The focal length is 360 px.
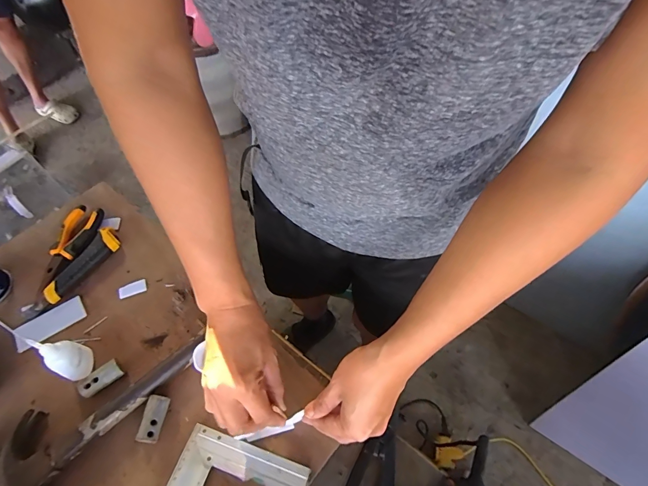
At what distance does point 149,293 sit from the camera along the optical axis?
542 millimetres

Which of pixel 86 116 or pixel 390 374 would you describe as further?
pixel 86 116

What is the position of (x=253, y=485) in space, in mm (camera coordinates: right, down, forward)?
(-81, 280, 416)

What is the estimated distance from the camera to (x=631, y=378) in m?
0.855

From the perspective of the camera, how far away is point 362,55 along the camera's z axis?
217mm

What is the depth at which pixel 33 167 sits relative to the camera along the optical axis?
0.677 metres

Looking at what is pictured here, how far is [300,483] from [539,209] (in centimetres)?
37.6

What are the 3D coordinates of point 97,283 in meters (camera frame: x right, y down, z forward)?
(-0.345, 0.062, 0.549)

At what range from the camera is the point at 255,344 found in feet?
1.193

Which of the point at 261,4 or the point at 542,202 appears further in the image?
the point at 542,202

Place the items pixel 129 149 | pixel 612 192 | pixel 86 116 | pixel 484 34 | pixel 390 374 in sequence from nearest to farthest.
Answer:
pixel 484 34, pixel 612 192, pixel 129 149, pixel 390 374, pixel 86 116

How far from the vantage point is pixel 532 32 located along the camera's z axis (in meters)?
0.181

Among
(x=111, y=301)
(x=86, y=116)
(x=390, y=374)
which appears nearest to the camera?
(x=390, y=374)

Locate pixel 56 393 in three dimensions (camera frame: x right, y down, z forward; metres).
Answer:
(-0.347, 0.195, 0.467)

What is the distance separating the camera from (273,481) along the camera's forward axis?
407 mm

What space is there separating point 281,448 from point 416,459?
16.5 cm

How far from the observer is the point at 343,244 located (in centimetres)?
47.9

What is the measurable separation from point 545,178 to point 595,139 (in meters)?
0.044

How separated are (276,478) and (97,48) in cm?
45.0

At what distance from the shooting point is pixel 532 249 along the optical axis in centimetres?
28.6

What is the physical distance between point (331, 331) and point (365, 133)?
1084 mm

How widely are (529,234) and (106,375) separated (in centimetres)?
50.7

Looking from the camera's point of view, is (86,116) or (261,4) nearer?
(261,4)
